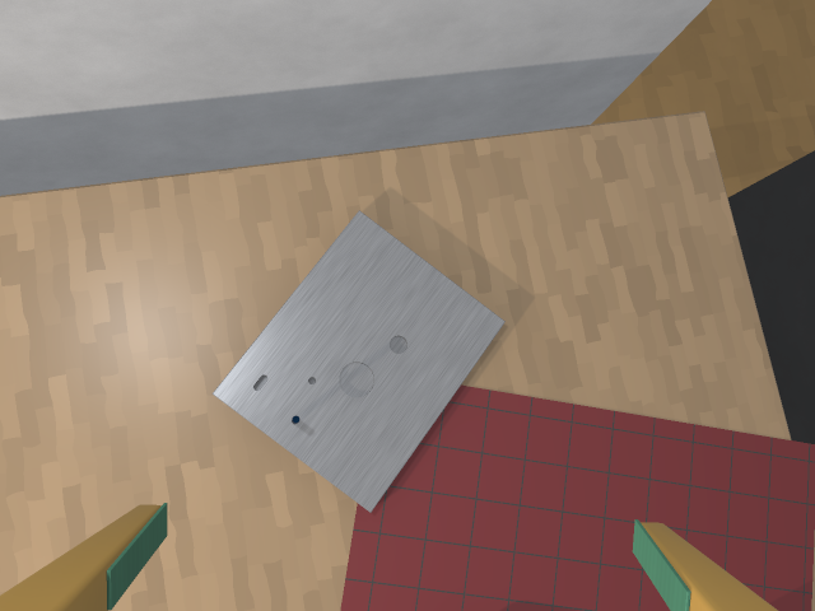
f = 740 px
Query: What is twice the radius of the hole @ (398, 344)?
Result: 12 mm
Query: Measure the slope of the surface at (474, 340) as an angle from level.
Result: 0°
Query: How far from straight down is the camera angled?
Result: 14°
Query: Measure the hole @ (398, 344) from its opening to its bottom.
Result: 3 mm
